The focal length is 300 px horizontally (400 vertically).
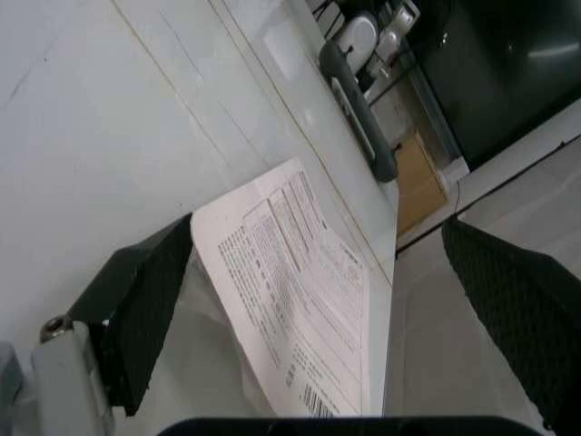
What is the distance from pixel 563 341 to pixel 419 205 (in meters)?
1.980

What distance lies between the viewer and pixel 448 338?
44.23 inches

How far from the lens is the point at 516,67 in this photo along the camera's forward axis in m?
1.691

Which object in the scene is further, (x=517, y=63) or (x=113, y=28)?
(x=517, y=63)

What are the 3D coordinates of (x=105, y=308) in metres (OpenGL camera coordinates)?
(-0.044, -0.016, -0.070)

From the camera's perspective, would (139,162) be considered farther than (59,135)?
Yes

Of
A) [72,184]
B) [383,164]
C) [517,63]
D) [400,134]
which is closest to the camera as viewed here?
[72,184]

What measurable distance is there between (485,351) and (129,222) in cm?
114.8

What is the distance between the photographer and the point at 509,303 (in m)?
0.087

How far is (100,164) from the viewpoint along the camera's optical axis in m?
0.126

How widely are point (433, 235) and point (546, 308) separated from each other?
74.71 inches

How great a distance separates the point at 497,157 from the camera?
72.76 inches

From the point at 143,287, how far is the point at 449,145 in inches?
85.69

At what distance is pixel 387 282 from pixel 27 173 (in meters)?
0.345

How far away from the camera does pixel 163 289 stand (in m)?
0.097

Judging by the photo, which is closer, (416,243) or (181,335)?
(181,335)

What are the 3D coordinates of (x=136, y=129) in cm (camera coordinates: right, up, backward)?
(-7.7, 3.4, -14.9)

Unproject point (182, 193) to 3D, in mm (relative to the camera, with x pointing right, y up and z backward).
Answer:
(-57, 10, -157)

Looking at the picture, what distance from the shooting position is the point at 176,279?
109 millimetres

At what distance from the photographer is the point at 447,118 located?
74.08 inches

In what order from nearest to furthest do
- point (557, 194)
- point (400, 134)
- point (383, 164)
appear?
1. point (383, 164)
2. point (557, 194)
3. point (400, 134)

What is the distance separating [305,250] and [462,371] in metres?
1.019

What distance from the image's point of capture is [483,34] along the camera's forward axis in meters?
1.707
